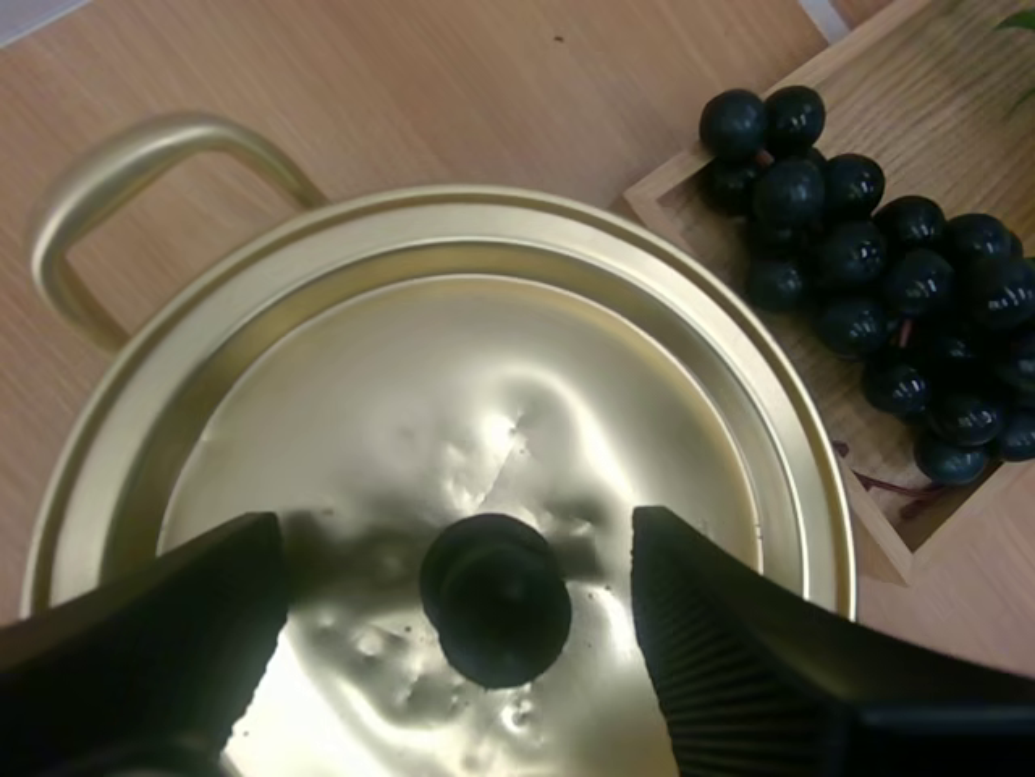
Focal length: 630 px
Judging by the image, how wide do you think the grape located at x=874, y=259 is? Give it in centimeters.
2 cm.
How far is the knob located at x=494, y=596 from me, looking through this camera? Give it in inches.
4 in.
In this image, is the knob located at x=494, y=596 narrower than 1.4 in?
Yes.
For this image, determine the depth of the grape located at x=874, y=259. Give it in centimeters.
19 cm.
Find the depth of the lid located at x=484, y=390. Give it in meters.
0.14 m.
